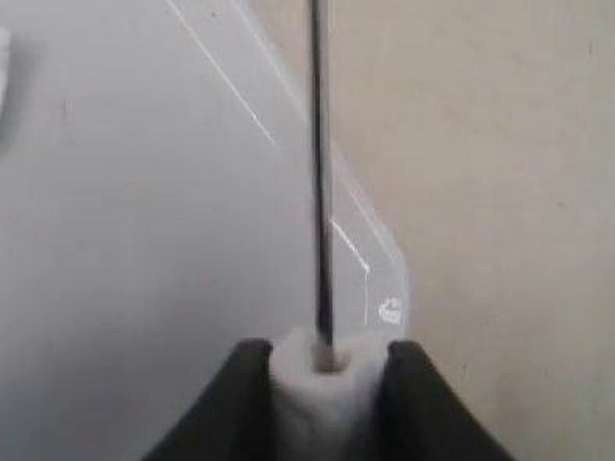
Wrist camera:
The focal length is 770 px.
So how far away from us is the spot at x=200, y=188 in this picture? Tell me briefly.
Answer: Approximately 0.219 m.
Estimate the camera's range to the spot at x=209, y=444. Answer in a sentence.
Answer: I'd say 0.086 m.
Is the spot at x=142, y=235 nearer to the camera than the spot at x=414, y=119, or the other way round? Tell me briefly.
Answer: Closer: the spot at x=142, y=235
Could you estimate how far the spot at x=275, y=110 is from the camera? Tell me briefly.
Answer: Depth: 0.242 m.
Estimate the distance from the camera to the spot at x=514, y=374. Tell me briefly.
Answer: Maybe 0.390 m.
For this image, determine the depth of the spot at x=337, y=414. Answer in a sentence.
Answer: It's roughly 0.105 m from the lens.
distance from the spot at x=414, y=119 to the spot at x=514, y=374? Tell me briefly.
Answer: About 0.154 m.
